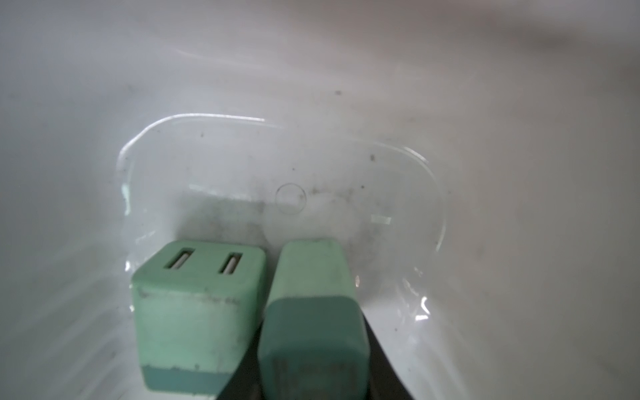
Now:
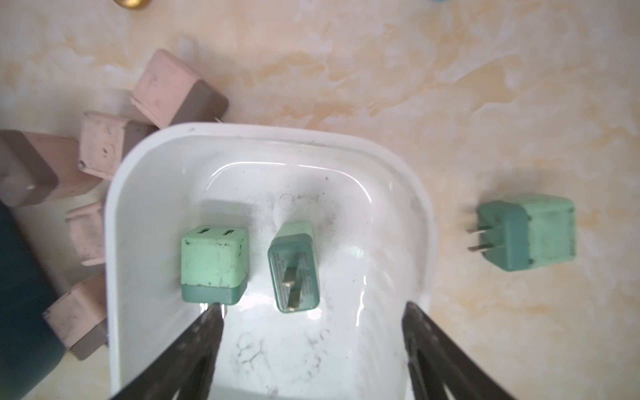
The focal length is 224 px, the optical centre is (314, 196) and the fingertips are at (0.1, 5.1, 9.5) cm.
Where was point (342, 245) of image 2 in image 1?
[384, 277]
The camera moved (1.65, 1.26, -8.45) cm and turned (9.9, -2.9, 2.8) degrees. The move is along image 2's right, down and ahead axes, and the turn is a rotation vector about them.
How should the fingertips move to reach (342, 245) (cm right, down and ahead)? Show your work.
Match in image 1: (384, 277)
Lens distortion: small
With the camera's turn undone = (384, 277) rotated by (-9.9, 2.9, -2.8) degrees = (408, 322)
Disparity in y = 322 - 245 = 77 px
Pixels from centre = 322 - 196 = 126 px
Depth = (focal length × move down - pixels from centre × move ahead) / disparity = (224 × 1.26 - 126 × (-8.45)) / 77 = (282.24 - (-1064.7)) / 77 = 1346.94 / 77 = 17.5 cm
Right of the camera ≈ 2.1 cm
Down from the camera ≈ 3.5 cm
From the fingertips = (right, down, depth) - fingertips = (2.1, 3.5, 17.5) - (0.1, 5.1, 9.5) = (2.0, -1.6, 8.0) cm
Between the fingers? no
